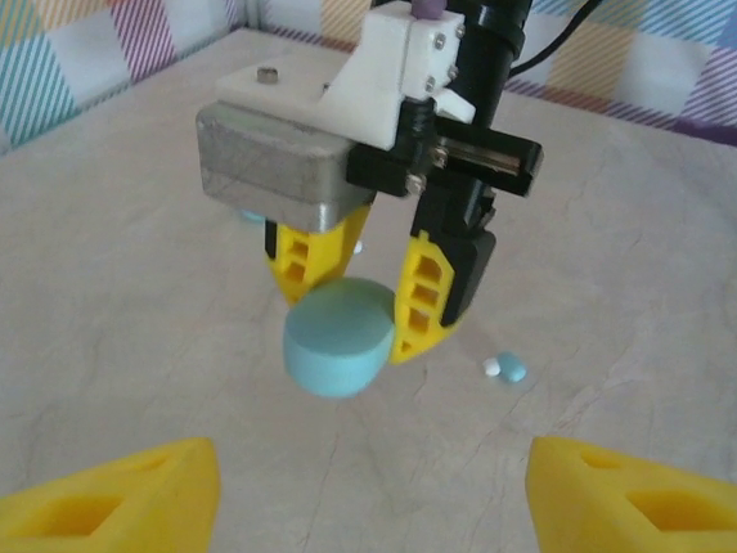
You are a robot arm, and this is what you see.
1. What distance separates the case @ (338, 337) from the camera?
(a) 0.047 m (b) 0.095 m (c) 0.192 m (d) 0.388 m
c
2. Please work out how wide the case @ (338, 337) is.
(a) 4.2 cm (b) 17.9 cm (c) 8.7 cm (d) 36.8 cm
a
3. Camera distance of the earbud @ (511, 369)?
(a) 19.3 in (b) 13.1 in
b
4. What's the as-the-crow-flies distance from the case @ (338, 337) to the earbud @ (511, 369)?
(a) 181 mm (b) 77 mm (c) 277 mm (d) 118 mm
a
